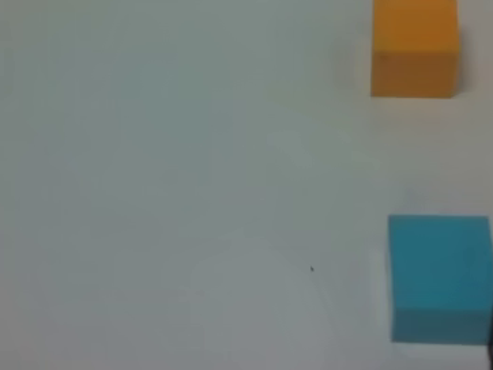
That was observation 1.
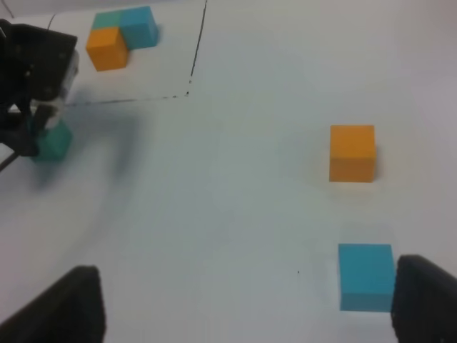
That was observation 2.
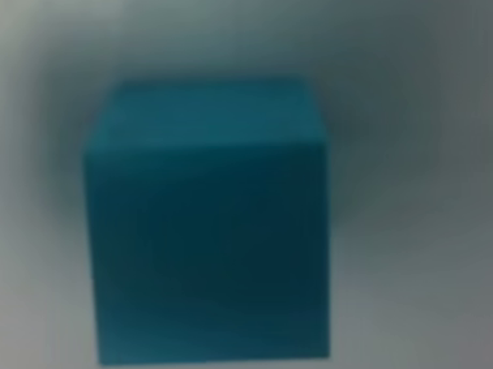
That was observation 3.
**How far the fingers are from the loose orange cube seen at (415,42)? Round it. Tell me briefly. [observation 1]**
The loose orange cube seen at (415,42) is located 28 centimetres from the end effector's fingertips.

